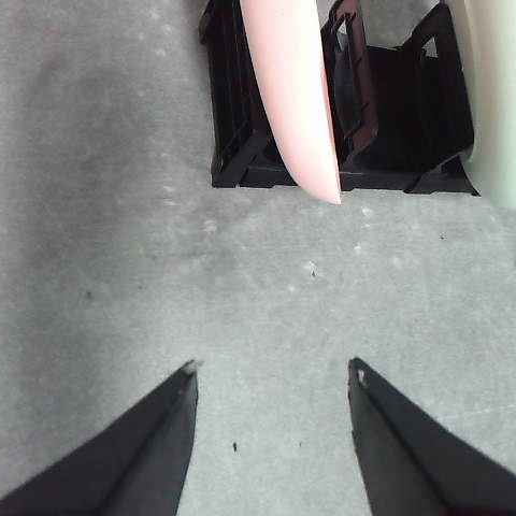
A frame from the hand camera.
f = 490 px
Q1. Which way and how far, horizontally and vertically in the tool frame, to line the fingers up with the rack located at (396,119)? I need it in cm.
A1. right: 9.4, up: 3.9

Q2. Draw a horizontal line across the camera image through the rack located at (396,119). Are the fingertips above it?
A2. no

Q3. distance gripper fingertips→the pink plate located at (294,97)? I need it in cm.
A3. 14.0

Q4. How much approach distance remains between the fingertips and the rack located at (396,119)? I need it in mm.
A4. 291

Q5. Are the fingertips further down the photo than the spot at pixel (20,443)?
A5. no

